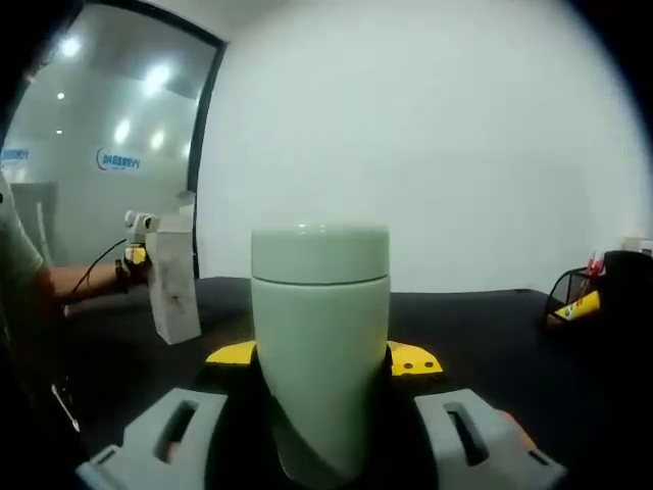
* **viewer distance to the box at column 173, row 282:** 258 millimeters
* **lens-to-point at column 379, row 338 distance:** 77 millimeters
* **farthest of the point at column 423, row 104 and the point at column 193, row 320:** The point at column 423, row 104
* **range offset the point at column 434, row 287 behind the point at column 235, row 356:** 453 millimeters
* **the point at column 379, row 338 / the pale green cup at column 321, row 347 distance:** 24 millimeters
